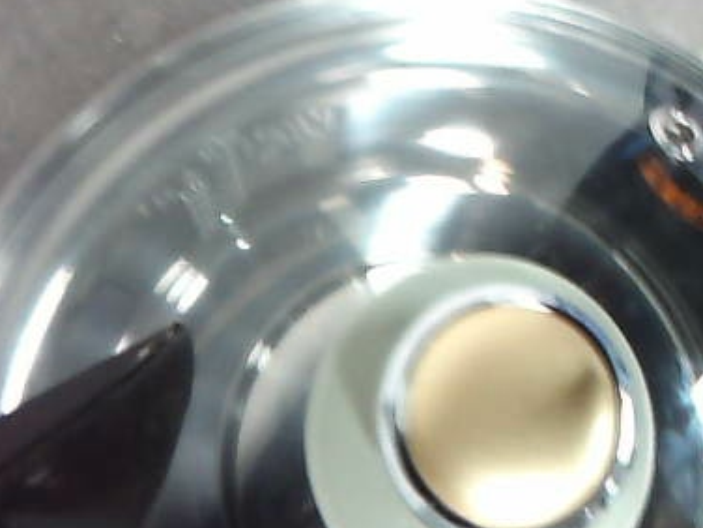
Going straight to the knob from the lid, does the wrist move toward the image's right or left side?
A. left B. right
B
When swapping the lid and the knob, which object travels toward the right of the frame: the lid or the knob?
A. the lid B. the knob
A
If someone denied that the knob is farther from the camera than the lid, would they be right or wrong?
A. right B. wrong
A
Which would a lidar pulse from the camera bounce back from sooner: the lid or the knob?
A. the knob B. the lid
A
